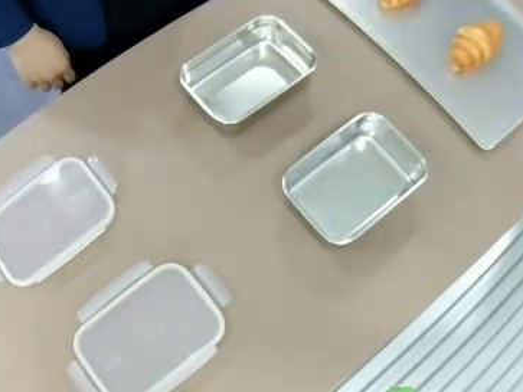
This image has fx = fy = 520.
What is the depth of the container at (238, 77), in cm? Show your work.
Real size ≈ 18.5 cm
Opposite edges: (198, 104), (298, 34)
Size in the image = √((298 − 198)² + (104 − 34)²) = 122 px
Distance = focal length × real size ÷ size in the image = 520 × 18.5 ÷ 122 = 78.9 cm
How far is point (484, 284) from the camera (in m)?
0.832
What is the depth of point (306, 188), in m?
0.724
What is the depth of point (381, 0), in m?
0.792
